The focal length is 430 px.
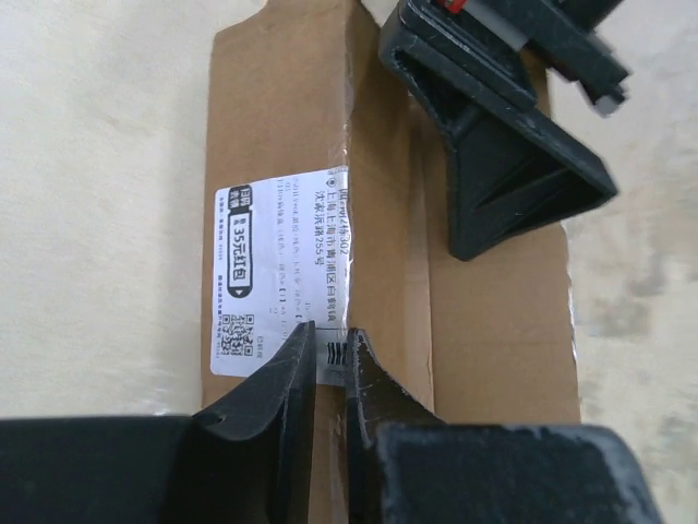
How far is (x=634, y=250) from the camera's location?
0.31 metres

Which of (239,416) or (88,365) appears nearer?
(239,416)

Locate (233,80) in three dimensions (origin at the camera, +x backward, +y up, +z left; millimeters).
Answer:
(-180, 79, 52)

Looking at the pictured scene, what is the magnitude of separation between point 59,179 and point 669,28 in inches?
17.95

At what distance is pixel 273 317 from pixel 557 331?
0.393ft

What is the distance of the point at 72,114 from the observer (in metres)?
0.22

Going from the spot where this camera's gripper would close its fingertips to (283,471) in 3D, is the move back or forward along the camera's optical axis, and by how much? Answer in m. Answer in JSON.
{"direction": "back", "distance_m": 0.082}

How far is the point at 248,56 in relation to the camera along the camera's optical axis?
0.18 m

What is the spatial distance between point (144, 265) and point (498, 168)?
0.18 metres

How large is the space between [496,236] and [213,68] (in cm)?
14.6

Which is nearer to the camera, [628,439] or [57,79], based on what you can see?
[57,79]

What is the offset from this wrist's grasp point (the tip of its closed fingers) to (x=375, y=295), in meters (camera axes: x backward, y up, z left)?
(-0.017, 0.013, -0.016)

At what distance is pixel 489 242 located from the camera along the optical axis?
0.19 m

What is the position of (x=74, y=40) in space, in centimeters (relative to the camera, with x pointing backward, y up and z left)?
(-22.3, 11.9, 14.9)

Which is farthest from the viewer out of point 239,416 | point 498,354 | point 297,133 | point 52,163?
point 52,163

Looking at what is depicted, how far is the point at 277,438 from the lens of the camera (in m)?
0.06

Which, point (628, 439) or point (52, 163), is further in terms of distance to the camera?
point (628, 439)

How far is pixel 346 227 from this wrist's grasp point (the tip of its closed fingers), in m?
0.04

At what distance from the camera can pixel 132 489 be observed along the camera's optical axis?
0.100 feet

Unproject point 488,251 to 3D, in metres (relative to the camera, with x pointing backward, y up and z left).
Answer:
(-0.197, 0.006, -0.061)

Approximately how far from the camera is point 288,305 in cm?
15.6

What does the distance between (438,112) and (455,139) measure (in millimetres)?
13

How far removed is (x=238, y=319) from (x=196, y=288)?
0.07 metres

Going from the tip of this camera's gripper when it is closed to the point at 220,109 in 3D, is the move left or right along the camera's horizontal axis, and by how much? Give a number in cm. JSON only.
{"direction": "left", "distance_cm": 5.0}

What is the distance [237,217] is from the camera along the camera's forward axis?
0.563ft

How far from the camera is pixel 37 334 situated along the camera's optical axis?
20.2cm

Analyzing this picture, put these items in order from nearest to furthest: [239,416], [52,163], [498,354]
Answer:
[239,416] < [498,354] < [52,163]
